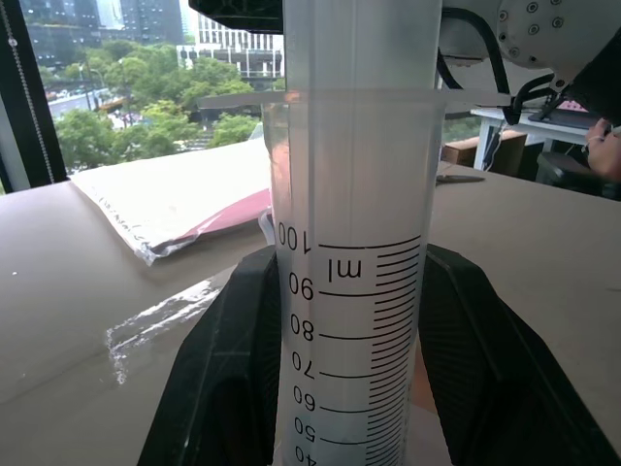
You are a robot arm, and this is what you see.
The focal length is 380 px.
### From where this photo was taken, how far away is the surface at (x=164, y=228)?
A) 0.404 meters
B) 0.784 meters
A

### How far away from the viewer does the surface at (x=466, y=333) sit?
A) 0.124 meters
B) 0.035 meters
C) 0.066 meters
C

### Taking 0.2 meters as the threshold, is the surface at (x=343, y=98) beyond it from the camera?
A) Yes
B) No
B

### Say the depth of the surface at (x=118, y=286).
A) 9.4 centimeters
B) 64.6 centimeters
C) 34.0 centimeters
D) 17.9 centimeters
C

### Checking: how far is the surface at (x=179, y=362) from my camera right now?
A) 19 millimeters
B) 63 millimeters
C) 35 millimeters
B

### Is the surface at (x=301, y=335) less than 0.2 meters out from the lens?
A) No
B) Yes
B

